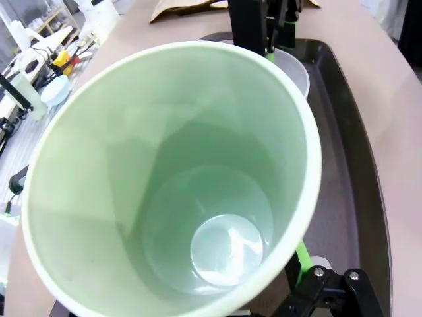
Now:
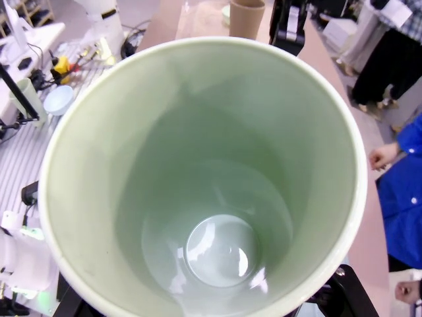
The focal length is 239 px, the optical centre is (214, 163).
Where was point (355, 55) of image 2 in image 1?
[391, 20]
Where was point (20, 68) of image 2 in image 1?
[27, 71]
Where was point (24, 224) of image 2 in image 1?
[7, 211]
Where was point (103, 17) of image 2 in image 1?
[94, 4]
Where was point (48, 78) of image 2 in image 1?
[50, 74]
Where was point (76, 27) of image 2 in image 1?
hidden
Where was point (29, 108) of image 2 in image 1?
[20, 98]
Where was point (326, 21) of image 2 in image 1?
out of view
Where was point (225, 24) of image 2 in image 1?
out of view
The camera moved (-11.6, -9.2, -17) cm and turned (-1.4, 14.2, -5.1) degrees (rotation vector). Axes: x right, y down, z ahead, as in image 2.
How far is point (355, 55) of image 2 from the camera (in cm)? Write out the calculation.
In image 1: (391, 20)
Lens distortion: too large to triangulate
Depth by eye ≈ 184.1 cm
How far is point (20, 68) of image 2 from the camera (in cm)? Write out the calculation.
In image 1: (27, 71)
Lens distortion: too large to triangulate
Depth by eye ≈ 68.3 cm
